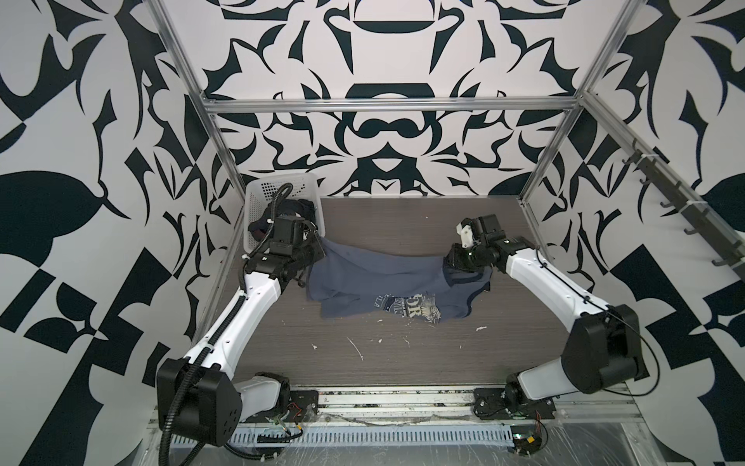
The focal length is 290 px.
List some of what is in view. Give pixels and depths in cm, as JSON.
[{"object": "white plastic laundry basket", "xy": [259, 193], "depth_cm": 117.0}, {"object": "dark navy tank top", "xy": [304, 209], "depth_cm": 106.5}]
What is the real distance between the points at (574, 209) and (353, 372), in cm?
88.5
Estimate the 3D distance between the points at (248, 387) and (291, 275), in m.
0.215
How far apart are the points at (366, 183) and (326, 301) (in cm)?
53.0
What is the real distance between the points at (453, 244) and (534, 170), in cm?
63.1
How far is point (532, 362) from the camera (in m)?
0.822
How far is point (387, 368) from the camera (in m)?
0.824
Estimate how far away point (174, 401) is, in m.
0.361
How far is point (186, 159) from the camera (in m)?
0.910
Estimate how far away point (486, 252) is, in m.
0.650
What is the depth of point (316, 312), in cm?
91.8
